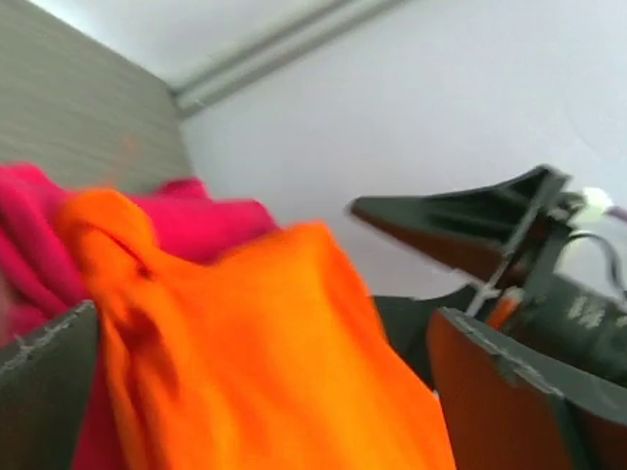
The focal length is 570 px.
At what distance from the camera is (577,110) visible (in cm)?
42.1

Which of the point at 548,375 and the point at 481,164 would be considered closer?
the point at 548,375

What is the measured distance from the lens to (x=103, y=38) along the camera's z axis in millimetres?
402

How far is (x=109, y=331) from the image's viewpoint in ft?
0.558

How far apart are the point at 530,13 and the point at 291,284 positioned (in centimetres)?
32.3

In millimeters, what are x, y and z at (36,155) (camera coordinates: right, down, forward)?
(-143, -41, 287)

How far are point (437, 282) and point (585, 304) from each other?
0.161 metres

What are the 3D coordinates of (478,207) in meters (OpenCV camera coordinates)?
(0.082, -0.013, 0.289)

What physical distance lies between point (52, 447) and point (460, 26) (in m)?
0.437

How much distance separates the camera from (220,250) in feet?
0.905

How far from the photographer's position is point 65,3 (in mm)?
360

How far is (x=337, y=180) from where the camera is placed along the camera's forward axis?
476 mm

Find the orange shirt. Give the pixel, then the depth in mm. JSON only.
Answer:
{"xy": [282, 396], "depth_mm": 201}

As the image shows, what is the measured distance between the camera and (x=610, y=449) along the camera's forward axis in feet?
0.242

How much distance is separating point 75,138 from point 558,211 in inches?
10.43

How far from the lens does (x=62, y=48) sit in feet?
1.139

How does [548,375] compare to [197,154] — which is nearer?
[548,375]

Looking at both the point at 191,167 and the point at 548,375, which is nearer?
the point at 548,375
